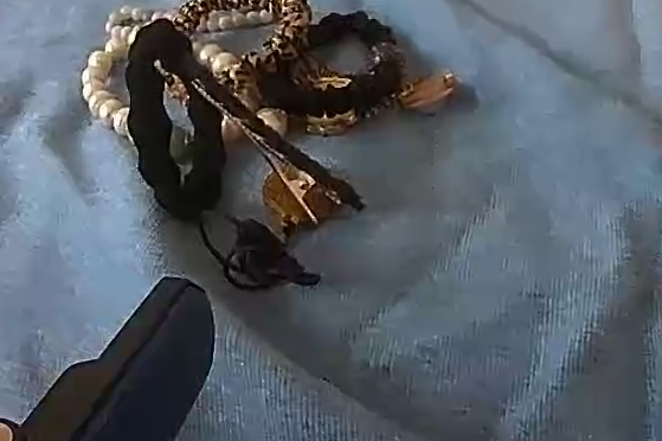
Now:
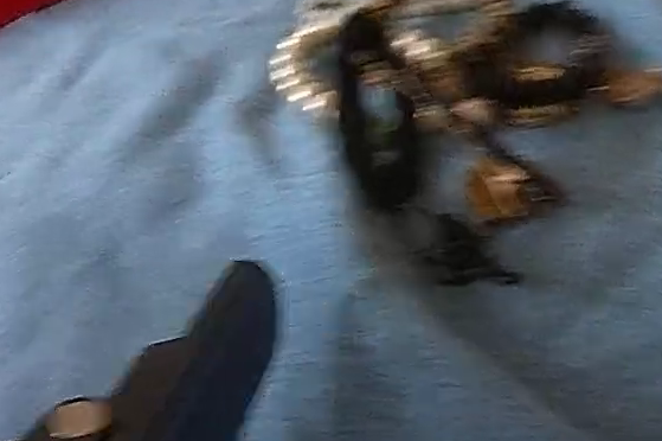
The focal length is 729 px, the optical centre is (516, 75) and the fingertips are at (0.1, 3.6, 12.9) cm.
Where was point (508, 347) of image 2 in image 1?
[311, 348]
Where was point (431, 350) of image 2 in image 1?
[238, 353]
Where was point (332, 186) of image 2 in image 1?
[137, 198]
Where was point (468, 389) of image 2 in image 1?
[275, 390]
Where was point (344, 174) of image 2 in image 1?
[147, 186]
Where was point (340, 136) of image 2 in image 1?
[142, 149]
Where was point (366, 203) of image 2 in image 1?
[169, 213]
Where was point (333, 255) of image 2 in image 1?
[141, 265]
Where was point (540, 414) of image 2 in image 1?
[350, 411]
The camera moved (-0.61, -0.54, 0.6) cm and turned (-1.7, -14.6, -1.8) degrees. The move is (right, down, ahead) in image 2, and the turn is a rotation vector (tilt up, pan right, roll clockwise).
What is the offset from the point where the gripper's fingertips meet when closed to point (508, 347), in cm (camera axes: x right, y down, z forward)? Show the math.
In image 1: (311, 348)
Lens distortion: too large to triangulate
Depth ≈ 17.6 cm
Right of the camera ≈ -0.2 cm
Down from the camera ≈ 6.9 cm
Offset = (right, down, depth) - fingertips = (-0.2, 6.9, 17.6) - (0.1, 3.6, 12.9) = (-0.3, 3.3, 4.7) cm
Is that point where the fingertips would close? no
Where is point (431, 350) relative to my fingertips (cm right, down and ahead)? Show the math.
In image 1: (238, 353)
Lens distortion: too large to triangulate
Depth ≈ 16.2 cm
Right of the camera ≈ -2.0 cm
Down from the camera ≈ 6.5 cm
Offset = (right, down, depth) - fingertips = (-2.0, 6.5, 16.2) - (0.1, 3.6, 12.9) = (-2.1, 2.9, 3.3) cm
Is that point where the fingertips would close? no
